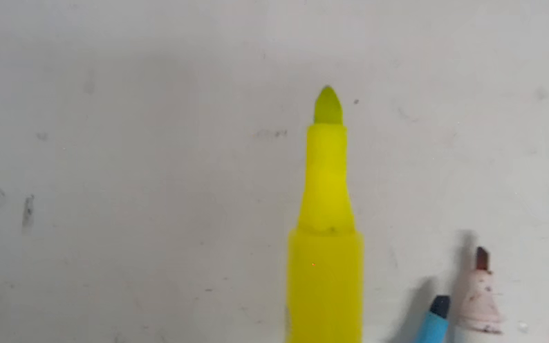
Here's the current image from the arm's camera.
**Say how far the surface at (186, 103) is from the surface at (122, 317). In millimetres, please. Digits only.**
72

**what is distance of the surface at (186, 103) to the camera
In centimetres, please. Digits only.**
17.2

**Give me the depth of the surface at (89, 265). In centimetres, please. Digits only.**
16.6

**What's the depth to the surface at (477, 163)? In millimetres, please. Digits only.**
169

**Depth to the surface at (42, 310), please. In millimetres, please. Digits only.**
164

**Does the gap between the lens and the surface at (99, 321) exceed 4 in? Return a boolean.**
True

